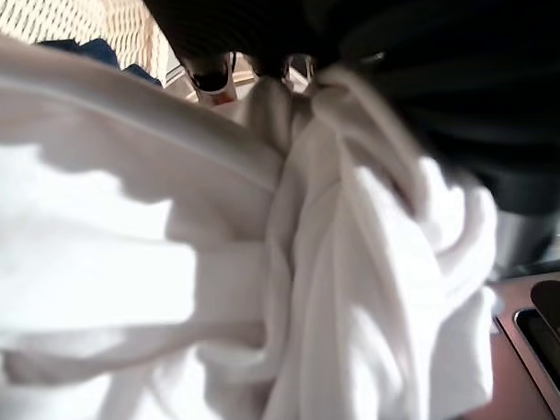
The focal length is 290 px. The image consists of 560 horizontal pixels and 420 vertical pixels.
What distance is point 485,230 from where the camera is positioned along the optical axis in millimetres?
64

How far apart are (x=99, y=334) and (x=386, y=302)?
0.08 meters

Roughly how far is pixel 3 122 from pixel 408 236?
0.13 metres

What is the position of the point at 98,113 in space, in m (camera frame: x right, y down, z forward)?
(-0.059, -0.032, 0.097)

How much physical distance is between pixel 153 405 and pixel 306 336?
0.150ft

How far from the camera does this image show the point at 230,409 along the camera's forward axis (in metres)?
0.08

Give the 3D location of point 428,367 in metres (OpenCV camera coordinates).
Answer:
(0.033, 0.036, 0.063)

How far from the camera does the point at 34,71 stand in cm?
9.2

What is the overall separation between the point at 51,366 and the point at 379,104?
0.377 feet

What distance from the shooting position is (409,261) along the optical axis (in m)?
0.06

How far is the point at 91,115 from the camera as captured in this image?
0.10 m

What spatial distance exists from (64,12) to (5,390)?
0.33m

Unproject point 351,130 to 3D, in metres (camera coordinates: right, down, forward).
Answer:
(0.018, -0.020, 0.073)

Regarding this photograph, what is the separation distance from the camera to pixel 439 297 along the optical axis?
0.07 m

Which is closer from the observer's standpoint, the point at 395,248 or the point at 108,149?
the point at 395,248

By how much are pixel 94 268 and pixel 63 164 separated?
0.04m

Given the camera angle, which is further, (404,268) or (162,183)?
(162,183)

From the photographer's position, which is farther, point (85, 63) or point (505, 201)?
point (85, 63)

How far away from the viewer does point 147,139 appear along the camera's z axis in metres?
0.10

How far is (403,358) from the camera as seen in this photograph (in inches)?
2.48

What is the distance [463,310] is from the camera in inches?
2.85
